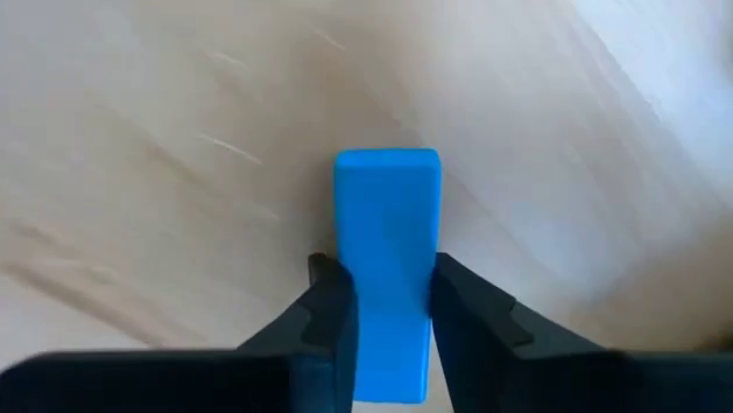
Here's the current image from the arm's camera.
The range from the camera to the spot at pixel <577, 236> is 10.9 cm.
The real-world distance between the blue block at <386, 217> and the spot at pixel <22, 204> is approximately 10.6 cm.
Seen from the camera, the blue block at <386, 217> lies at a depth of 8.7 cm.
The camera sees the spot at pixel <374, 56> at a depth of 9.1 cm.
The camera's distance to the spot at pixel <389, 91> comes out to 9.4 cm.
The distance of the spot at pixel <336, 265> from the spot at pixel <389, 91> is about 4.5 cm.
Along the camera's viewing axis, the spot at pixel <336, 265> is 9.3 cm out.
